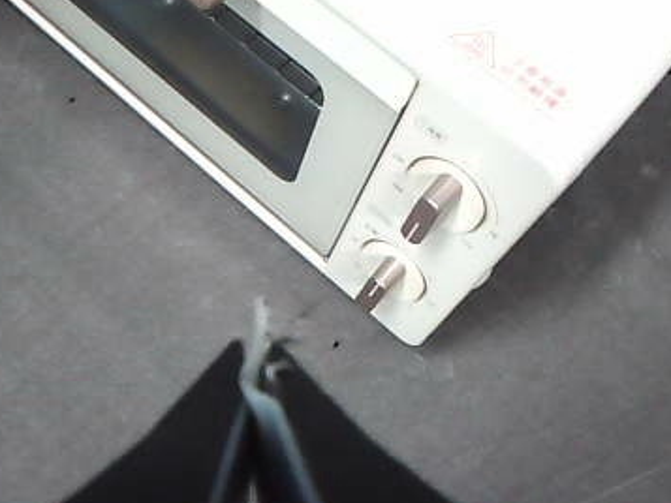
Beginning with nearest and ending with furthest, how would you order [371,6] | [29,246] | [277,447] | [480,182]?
[277,447], [371,6], [480,182], [29,246]

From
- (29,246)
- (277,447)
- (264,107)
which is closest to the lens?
(277,447)

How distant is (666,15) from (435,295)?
0.154 m

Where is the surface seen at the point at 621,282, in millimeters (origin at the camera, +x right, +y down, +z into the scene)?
(172, 18, 535)

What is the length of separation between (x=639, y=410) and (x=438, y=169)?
0.237 meters

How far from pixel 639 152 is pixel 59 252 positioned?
0.383m

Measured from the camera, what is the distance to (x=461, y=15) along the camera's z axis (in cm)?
31.9

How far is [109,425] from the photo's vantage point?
423mm

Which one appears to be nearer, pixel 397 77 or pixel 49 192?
pixel 397 77

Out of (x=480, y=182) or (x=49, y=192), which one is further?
(x=49, y=192)

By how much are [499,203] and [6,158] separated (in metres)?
0.289

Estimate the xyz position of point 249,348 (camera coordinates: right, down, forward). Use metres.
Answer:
(-0.012, 0.014, 0.121)

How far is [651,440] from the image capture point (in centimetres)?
49.3

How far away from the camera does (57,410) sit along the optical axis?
0.419 meters

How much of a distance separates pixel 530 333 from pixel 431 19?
0.801 ft

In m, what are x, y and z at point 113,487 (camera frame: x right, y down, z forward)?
(-0.022, 0.024, 0.085)

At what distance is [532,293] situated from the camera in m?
0.517

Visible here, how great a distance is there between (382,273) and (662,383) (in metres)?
0.208

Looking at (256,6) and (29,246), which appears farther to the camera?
(29,246)

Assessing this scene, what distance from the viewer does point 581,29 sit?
0.331m

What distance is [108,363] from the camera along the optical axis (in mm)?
436

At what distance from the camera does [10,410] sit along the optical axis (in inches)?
16.27

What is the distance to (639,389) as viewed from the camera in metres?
0.505
